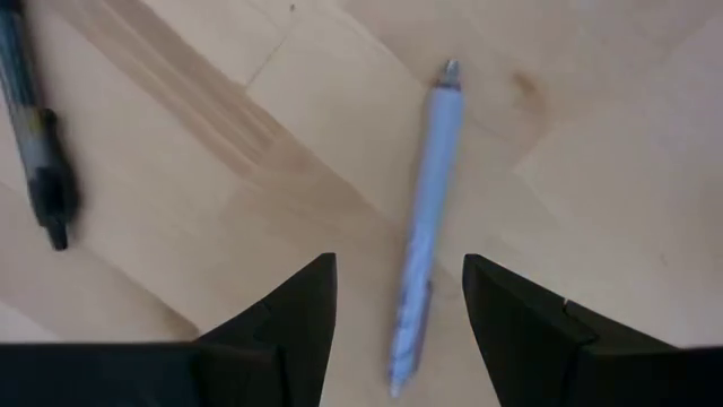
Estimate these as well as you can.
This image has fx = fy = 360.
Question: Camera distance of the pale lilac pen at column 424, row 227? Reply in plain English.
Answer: The pale lilac pen at column 424, row 227 sits 14.4 centimetres from the camera.

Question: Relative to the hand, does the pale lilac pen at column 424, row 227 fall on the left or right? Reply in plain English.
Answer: Aligning the TCP with the pale lilac pen at column 424, row 227 requires a shift to the right.

